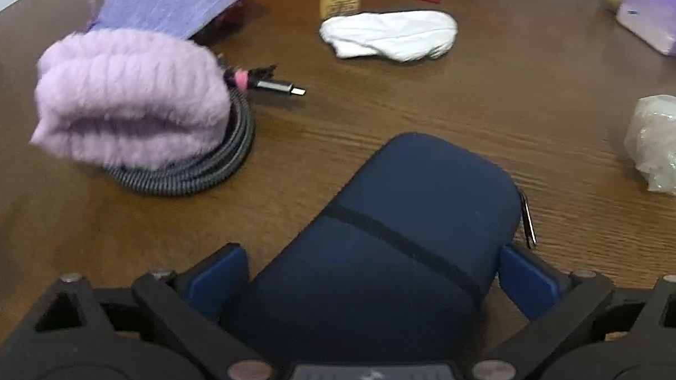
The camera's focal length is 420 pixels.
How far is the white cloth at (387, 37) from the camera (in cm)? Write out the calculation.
Physical size ≈ 10.2 cm
Edges: (322, 40), (456, 34)
Size in pixels = √((456 - 322)² + (40 - 34)²) = 134 px
Depth = focal length × physical size / size in pixels = 420 × 10.2 / 134 = 32.0 cm
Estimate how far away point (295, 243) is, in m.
0.128
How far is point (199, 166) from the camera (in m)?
0.182
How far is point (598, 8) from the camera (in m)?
0.526
